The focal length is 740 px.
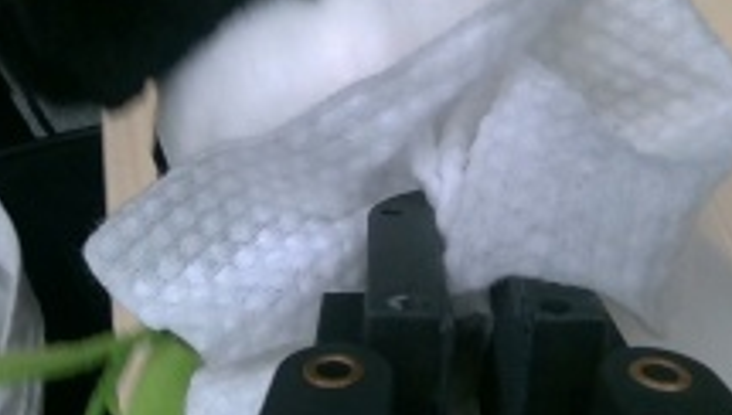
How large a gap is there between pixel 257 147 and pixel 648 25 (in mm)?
67

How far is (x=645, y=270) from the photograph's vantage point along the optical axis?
0.099m

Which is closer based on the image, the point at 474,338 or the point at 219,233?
the point at 474,338

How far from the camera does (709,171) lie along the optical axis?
108 mm

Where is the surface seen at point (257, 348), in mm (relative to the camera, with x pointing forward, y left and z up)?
(119, 17, -23)

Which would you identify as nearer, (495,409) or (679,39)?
(495,409)

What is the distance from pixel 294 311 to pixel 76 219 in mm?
309

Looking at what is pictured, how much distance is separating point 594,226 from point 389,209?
0.094 ft

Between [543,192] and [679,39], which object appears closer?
[543,192]

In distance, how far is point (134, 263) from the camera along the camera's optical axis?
118mm

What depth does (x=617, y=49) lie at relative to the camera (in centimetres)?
12.2

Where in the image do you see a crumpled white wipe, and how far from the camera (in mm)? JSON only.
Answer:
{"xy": [577, 147], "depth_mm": 99}

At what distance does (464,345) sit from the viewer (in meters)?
0.095

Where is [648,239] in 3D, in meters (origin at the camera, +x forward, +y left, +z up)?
(0.099, -0.038, -0.004)

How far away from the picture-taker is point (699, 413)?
6.5 cm

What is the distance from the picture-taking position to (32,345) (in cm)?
33.2

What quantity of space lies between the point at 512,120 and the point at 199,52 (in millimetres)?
73

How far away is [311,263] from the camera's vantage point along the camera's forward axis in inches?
4.51
